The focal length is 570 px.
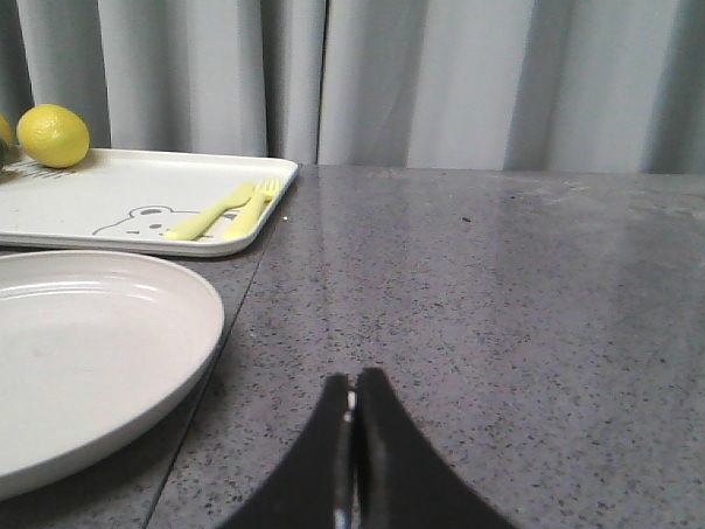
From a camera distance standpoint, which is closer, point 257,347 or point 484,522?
point 484,522

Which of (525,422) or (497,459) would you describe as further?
(525,422)

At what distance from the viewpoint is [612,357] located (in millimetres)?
316

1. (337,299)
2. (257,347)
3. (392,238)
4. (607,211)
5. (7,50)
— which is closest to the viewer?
(257,347)

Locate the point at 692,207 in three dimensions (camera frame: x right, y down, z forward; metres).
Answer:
(0.341, -0.057, 0.582)

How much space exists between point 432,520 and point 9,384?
0.27 meters

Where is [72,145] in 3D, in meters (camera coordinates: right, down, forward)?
(-0.288, -0.123, 0.594)

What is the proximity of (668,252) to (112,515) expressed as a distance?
1.424 ft

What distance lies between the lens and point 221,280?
0.39m

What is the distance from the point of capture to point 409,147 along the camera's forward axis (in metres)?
0.71

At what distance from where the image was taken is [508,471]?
0.772 feet

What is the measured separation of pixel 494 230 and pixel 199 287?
277 millimetres

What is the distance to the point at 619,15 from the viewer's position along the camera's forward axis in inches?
25.03

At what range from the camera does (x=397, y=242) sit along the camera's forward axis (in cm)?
46.4

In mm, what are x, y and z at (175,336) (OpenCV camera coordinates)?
(-95, 39, 311)

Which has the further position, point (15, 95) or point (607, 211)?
point (15, 95)

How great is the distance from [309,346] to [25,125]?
440mm

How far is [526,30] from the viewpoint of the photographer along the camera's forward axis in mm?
634

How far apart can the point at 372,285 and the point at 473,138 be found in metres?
0.37

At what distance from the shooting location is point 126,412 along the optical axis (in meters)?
0.26

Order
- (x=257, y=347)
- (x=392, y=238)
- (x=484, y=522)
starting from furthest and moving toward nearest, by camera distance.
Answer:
(x=392, y=238)
(x=257, y=347)
(x=484, y=522)

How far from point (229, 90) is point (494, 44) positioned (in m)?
0.30

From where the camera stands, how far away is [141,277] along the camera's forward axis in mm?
348
